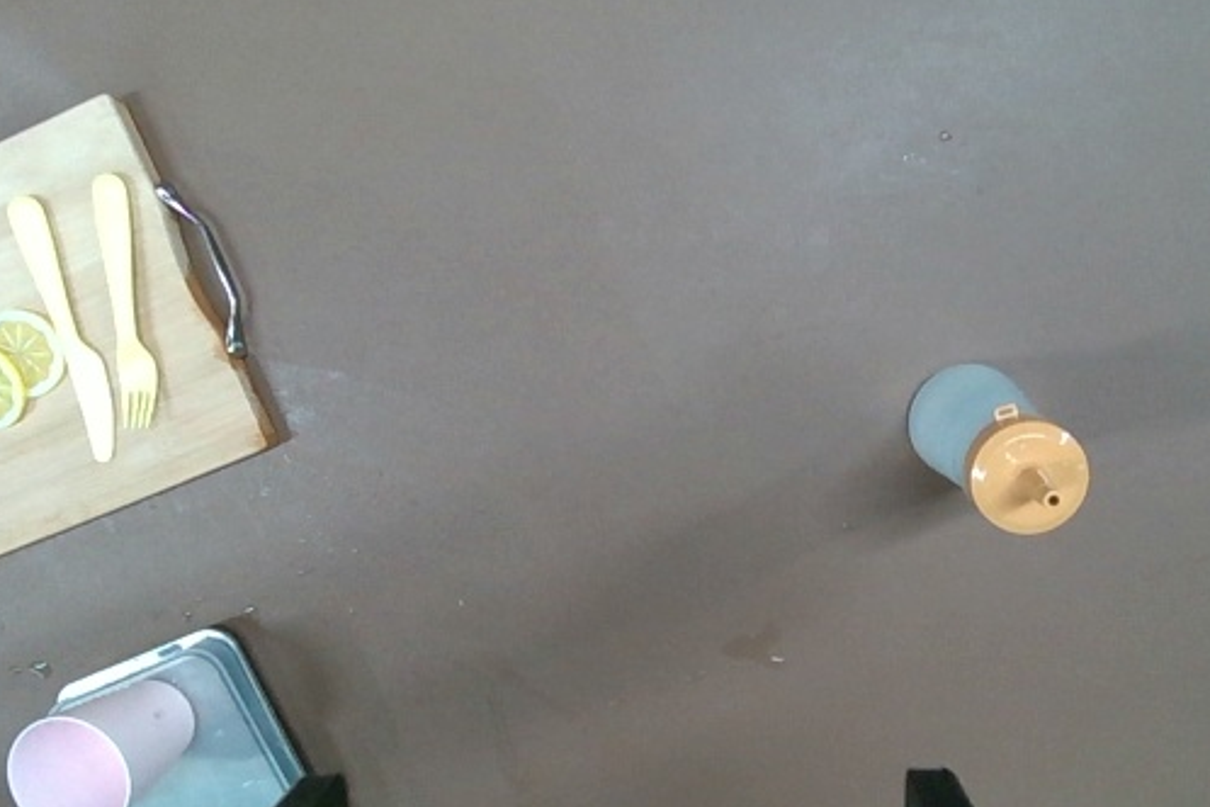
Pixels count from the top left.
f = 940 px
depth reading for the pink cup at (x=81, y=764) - 55.2 cm.
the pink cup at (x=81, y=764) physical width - 6.5 cm.
